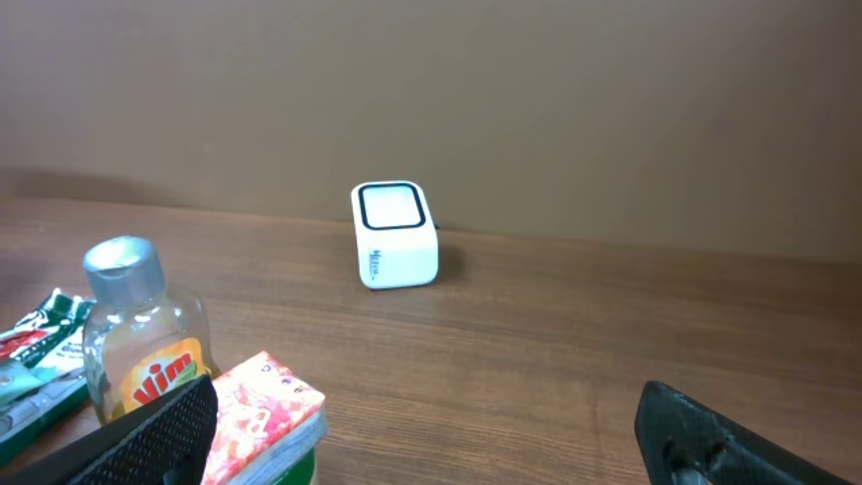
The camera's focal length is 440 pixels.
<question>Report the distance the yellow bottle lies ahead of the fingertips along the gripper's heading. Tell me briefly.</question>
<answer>Around 10.2 cm forward.</answer>
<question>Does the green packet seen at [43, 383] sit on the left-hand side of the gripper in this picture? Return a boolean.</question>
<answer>true</answer>
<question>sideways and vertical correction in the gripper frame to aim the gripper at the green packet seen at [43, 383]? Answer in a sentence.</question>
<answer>You'd move 28.9 cm left and 16.1 cm down.</answer>
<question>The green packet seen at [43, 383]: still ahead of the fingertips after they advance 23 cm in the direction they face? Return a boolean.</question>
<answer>false</answer>
